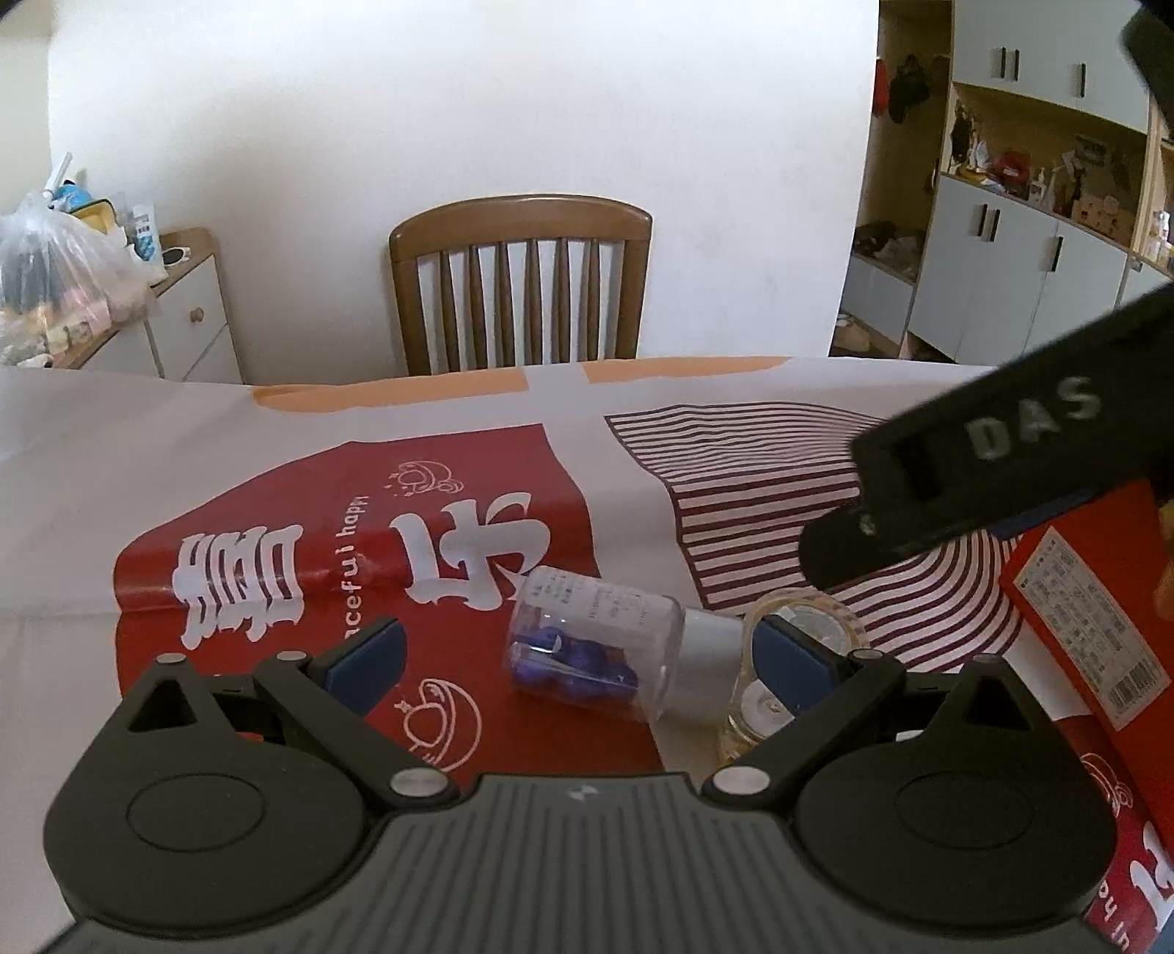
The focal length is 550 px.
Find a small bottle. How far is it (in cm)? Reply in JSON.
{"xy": [605, 647], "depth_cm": 15.4}
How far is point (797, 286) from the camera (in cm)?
108.3
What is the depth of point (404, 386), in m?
0.336
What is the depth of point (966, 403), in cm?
6.7
